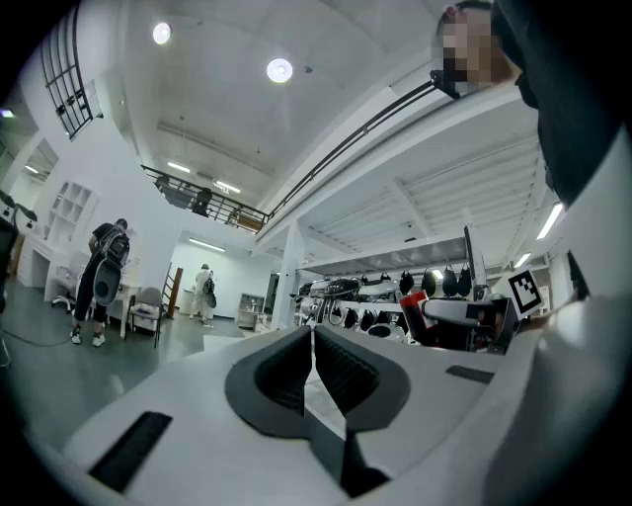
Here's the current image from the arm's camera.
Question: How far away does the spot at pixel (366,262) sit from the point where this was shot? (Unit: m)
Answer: 1.401 m.

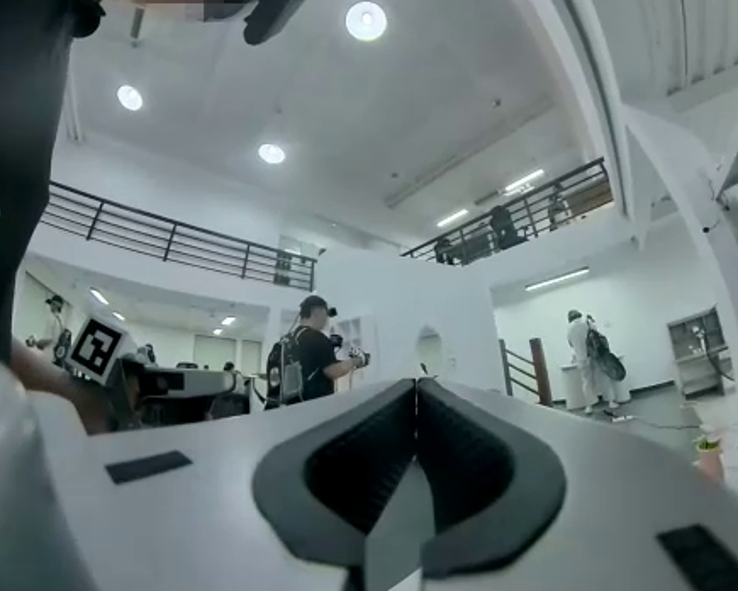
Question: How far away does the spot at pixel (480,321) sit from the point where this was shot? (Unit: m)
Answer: 2.576 m.

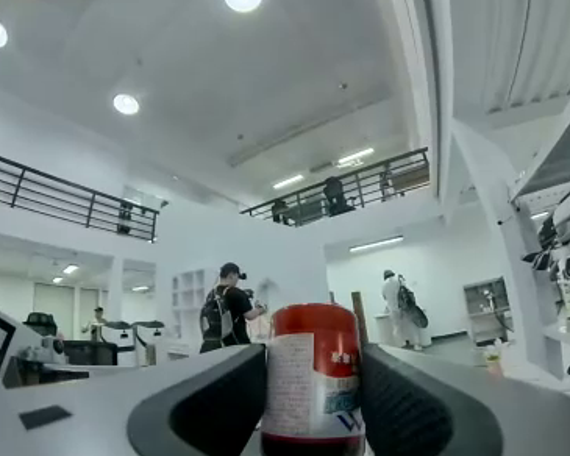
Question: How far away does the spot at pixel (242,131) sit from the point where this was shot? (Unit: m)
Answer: 6.107 m.

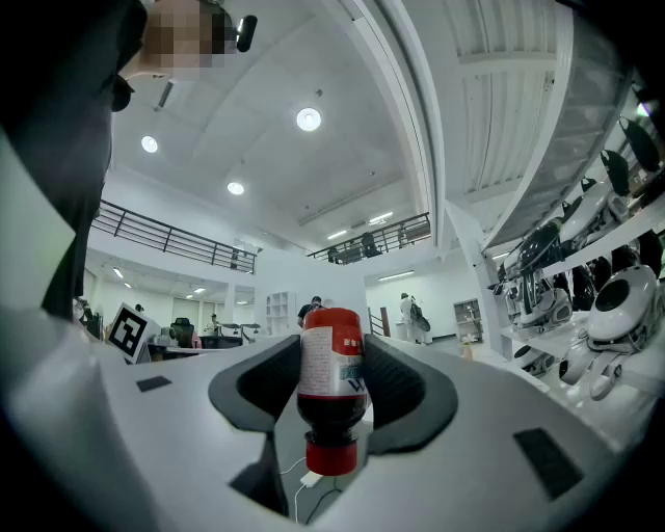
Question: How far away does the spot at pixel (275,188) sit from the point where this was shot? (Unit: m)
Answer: 5.311 m.

